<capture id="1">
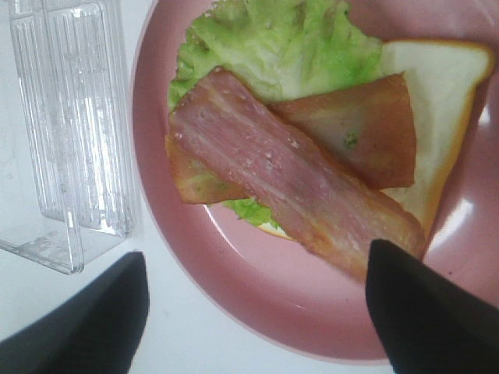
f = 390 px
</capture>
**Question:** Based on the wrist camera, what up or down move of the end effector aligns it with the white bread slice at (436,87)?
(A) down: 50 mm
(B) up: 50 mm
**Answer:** (B)

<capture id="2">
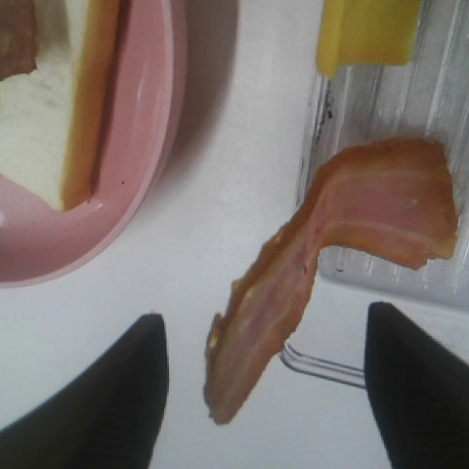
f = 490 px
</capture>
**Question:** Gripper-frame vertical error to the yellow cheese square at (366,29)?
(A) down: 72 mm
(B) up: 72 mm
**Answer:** (B)

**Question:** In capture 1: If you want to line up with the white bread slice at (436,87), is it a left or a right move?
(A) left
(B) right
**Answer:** (B)

